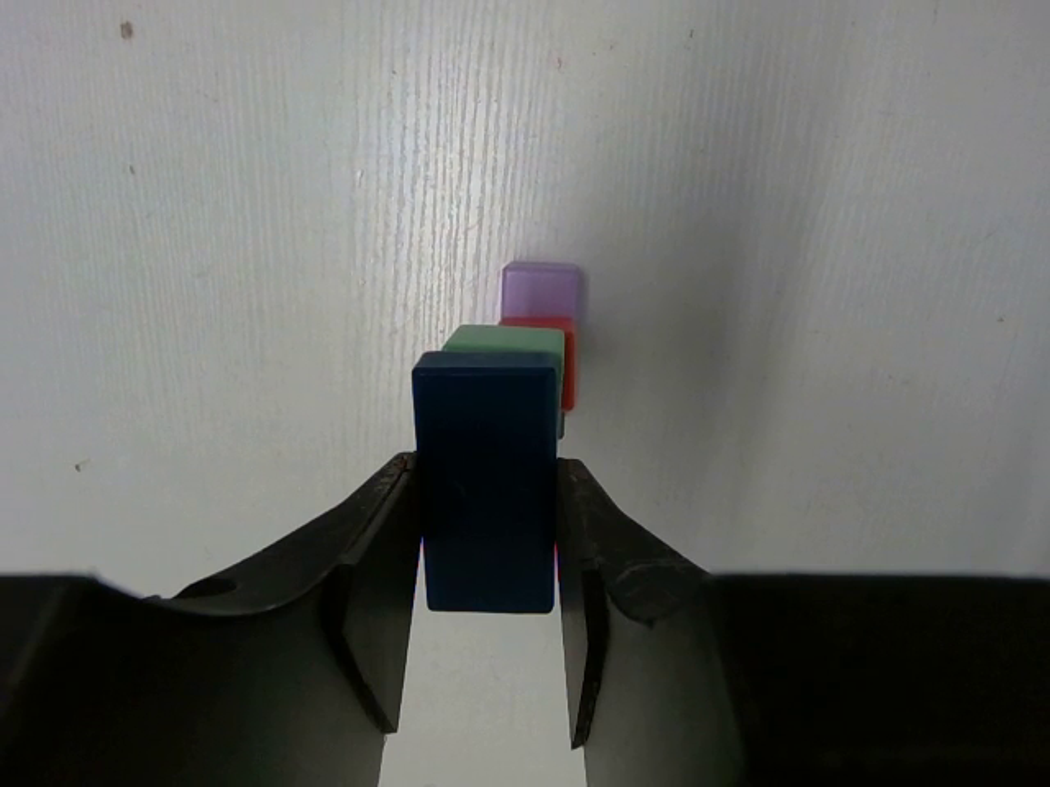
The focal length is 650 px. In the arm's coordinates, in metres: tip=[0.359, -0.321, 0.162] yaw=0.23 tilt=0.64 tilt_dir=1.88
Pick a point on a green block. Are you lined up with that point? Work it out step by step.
Green block: pixel (471, 336)
Going straight down, the gripper lands at: (489, 472)
Offset right in the picture ≈ -0.007 m
Offset up in the picture ≈ 0.028 m
Picture right, in the arm's axes = (cos(yaw), sin(yaw)) = (cos(0.23), sin(0.23)) = (0.974, 0.228)
Picture up, in the arm's axes = (-sin(yaw), cos(yaw)) = (-0.228, 0.974)
Move = offset right × picture right + offset up × picture up = -0.007 × (0.974, 0.228) + 0.028 × (-0.228, 0.974) = (-0.013, 0.026) m
New position = tip + move = (0.359, -0.321) + (-0.013, 0.026) = (0.346, -0.295) m
Distance to move = √((-0.013)² + 0.026²) = 0.029 m
Lined up (within 0.02 m)? 0.029 ≥ 0.02, so no
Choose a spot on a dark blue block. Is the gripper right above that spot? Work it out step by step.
Dark blue block: pixel (486, 405)
Going straight down, the gripper lands at: (489, 472)
Offset right in the picture ≈ 0.000 m
Offset up in the picture ≈ 0.018 m
Picture right, in the arm's axes = (cos(yaw), sin(yaw)) = (cos(0.23), sin(0.23)) = (0.974, 0.228)
Picture up, in the arm's axes = (-sin(yaw), cos(yaw)) = (-0.228, 0.974)
Move = offset right × picture right + offset up × picture up = 0.000 × (0.974, 0.228) + 0.018 × (-0.228, 0.974) = (-0.004, 0.018) m
New position = tip + move = (0.359, -0.321) + (-0.004, 0.018) = (0.355, -0.303) m
Distance to move = √((-0.004)² + 0.018²) = 0.018 m
Lined up (within 0.02 m)? 0.018 < 0.02, so yes
